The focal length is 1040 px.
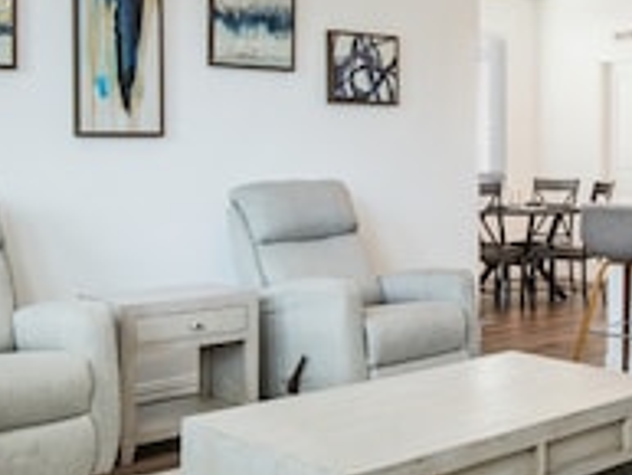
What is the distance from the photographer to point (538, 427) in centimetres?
256

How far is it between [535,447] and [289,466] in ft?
2.09

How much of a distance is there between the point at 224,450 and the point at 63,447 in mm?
1147

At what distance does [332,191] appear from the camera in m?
5.05

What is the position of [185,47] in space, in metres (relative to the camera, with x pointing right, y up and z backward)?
(-0.56, 0.85, -4.78)

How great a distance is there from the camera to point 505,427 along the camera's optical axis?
8.28 ft

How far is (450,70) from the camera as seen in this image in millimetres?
5763

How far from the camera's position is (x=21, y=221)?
14.4ft

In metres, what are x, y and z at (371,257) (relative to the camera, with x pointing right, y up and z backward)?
(0.31, -0.10, -5.51)

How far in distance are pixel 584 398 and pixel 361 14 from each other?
3.08 meters

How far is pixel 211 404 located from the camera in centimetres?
442

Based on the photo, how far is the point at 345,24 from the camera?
5.31 meters

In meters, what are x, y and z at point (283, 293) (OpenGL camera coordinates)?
(-0.11, -0.22, -4.39)

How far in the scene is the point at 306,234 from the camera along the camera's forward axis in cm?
487

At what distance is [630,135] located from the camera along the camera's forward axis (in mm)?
8370

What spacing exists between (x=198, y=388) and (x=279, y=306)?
1.80 ft
